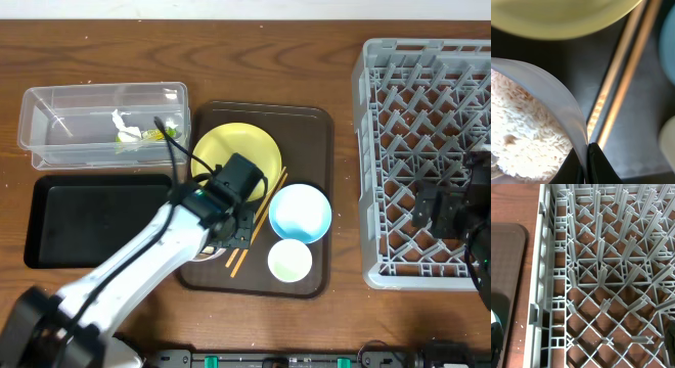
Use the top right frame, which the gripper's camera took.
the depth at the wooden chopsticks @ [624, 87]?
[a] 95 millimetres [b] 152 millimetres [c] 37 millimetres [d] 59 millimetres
b
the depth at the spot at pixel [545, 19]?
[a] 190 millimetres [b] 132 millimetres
b
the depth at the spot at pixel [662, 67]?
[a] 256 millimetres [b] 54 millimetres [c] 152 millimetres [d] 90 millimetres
c
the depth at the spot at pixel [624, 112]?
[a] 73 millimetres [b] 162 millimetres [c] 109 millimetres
b
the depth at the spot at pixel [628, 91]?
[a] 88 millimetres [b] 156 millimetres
b
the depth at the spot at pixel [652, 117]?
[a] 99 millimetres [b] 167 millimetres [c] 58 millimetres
b
